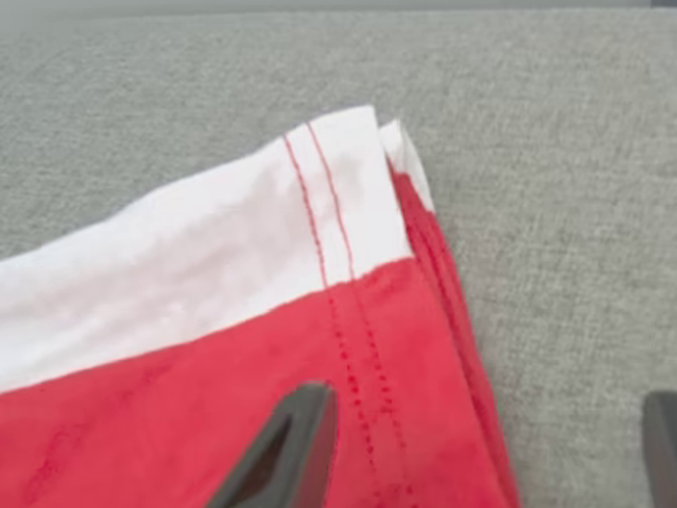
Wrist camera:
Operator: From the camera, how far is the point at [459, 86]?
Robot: 18.9 cm
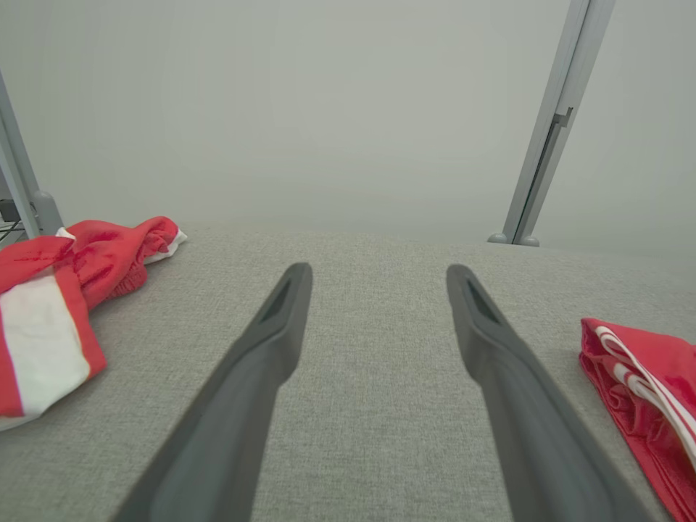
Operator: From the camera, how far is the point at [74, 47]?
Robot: 62.4 cm
